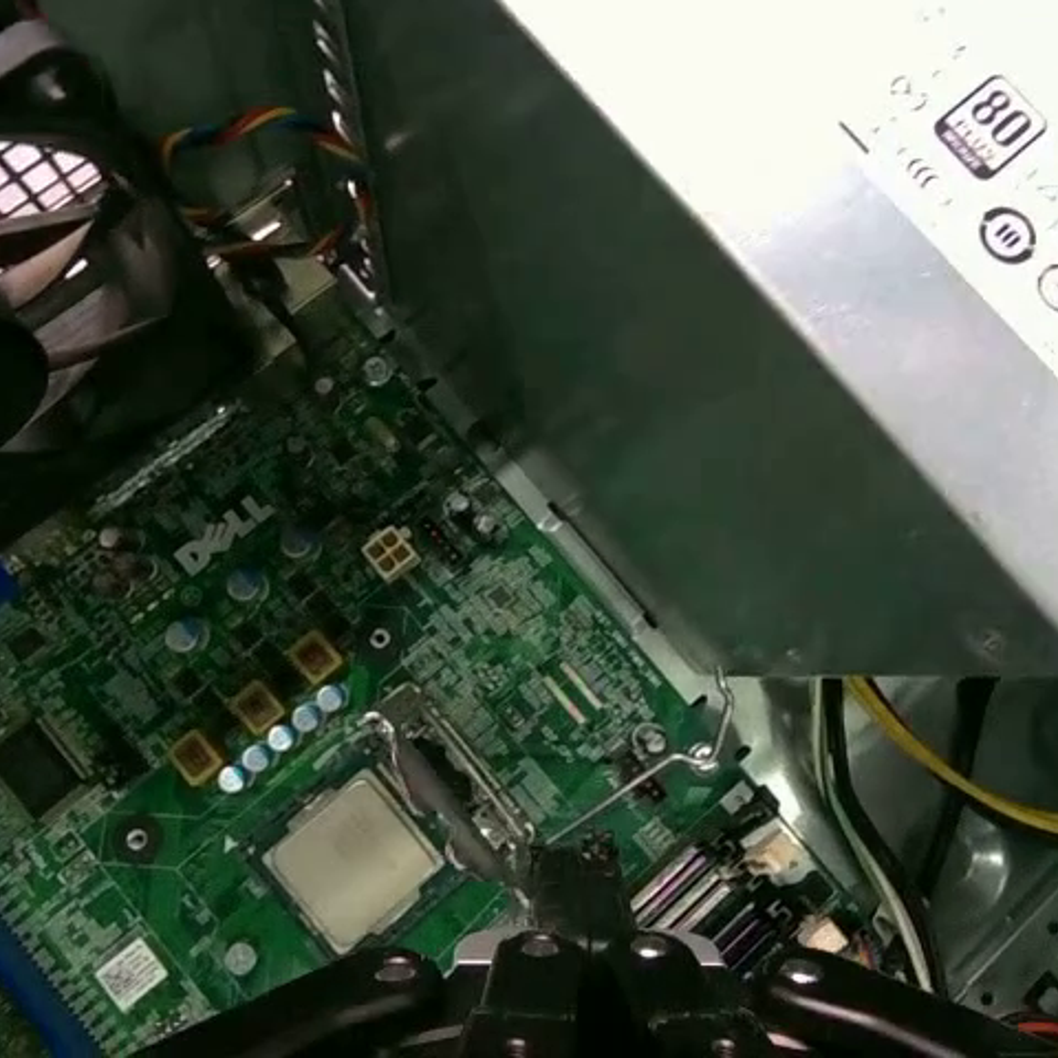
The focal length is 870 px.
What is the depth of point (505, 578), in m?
0.227
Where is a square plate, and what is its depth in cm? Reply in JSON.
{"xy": [353, 856], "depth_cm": 20.7}
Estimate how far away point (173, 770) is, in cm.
21.3
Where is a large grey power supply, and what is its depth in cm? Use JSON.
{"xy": [812, 331], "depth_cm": 9.2}
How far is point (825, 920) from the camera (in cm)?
20.2
